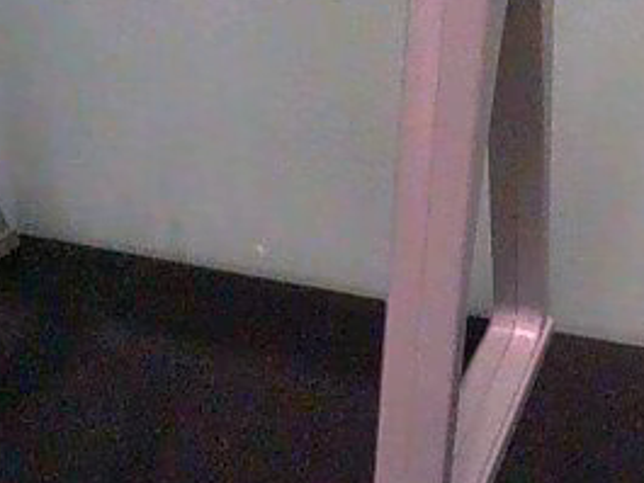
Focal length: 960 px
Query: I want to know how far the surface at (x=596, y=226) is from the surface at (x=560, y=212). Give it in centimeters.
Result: approx 1.7 centimeters
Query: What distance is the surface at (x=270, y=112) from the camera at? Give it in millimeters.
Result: I'd estimate 444 millimeters.
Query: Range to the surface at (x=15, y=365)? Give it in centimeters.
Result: Roughly 42.2 centimeters.
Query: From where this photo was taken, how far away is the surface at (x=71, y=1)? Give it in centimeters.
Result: 45.9 centimeters, roughly.
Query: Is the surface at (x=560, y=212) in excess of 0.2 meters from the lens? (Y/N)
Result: Y
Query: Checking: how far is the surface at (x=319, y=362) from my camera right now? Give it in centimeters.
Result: Around 41.2 centimeters.
